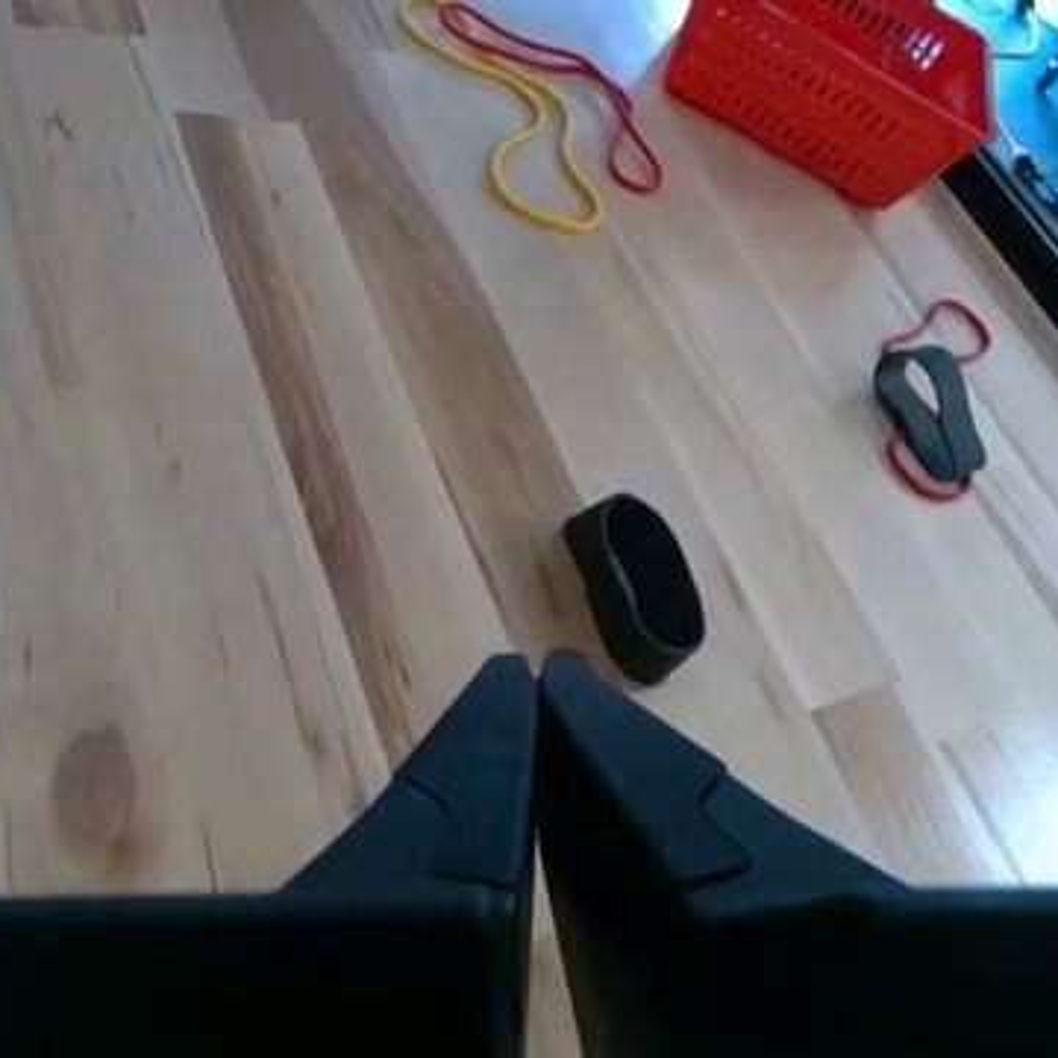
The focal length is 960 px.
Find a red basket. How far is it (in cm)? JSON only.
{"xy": [850, 77], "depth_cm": 40.8}
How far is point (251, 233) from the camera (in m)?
0.303
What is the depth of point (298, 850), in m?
0.209
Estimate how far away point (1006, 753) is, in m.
0.303
